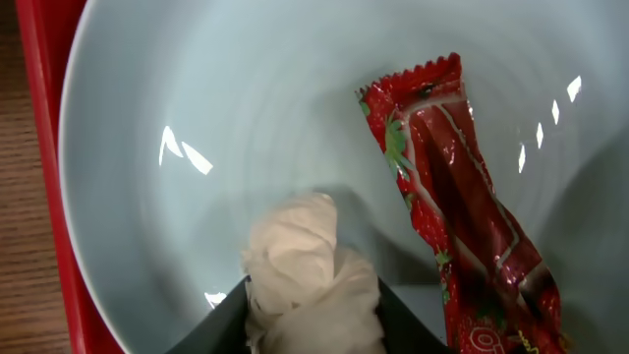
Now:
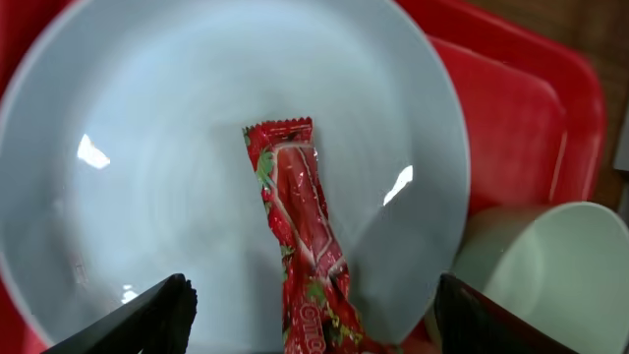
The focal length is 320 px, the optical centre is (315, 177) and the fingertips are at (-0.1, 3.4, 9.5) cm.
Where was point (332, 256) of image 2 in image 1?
[523, 264]
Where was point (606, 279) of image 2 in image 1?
out of view
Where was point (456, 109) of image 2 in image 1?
out of view
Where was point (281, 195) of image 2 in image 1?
[424, 179]
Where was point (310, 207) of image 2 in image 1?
[472, 194]
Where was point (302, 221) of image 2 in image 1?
[459, 214]
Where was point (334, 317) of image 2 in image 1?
[532, 349]
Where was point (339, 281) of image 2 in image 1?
[540, 302]
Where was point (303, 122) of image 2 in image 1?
[444, 64]
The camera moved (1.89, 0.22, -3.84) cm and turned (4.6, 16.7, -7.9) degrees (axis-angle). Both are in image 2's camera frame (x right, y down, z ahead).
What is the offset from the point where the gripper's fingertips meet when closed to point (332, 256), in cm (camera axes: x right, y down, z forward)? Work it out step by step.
Same point in image 1: (523, 264)
Lens distortion: small
Without the rotation = (523, 264) rotated by (-4.6, -16.7, 7.9) degrees = (399, 299)
Shift in x = 399 − 332 = 67 px
Pixels from centre = 399 − 315 = 84 px
Depth = (focal length × move right − pixels from centre × move ahead) / shift = (320 × 1.89 − 84 × (-3.84)) / 67 = (604.8 − (-322.56)) / 67 = 927.36 / 67 = 13.8 cm
Right of the camera = (x − centre x) × depth / focal length = (332 − 315) × 13.8 / 320 = 0.7 cm
Down from the camera = (y − centre y) × depth / focal length = (256 − 177) × 13.8 / 320 = 3.4 cm
Offset = (right, down, depth) − fingertips = (0.7, 3.4, 13.8) − (-0.1, 3.4, 9.5) = (0.8, 0.0, 4.3) cm
If I closed now, would that point be between the fingertips? no
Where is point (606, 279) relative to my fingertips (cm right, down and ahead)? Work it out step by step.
Same point in image 1: out of view, so can't triangulate
Depth by eye ≈ 17.6 cm
Right of the camera ≈ 16.2 cm
Down from the camera ≈ 5.7 cm
Offset = (right, down, depth) − fingertips = (16.2, 5.7, 17.6) − (-0.1, 3.4, 9.5) = (16.3, 2.3, 8.1) cm
If I closed now, would that point be between the fingertips? no
